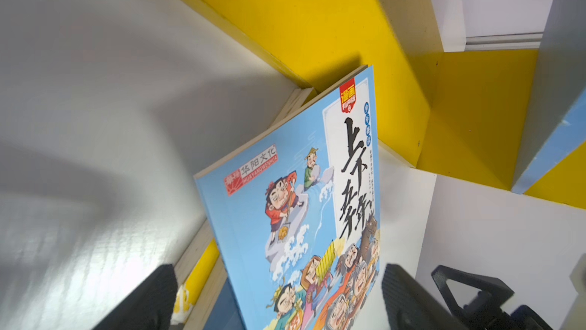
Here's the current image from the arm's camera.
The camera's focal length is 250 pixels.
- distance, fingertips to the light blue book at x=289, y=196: 5.7 cm
